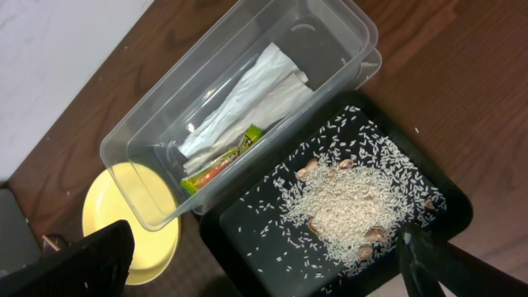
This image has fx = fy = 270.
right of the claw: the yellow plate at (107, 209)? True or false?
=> false
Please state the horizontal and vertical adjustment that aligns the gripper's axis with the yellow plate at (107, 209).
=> 26.0 centimeters to the left, then 20.8 centimeters down
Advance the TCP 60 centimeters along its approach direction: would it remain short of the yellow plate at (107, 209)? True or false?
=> false
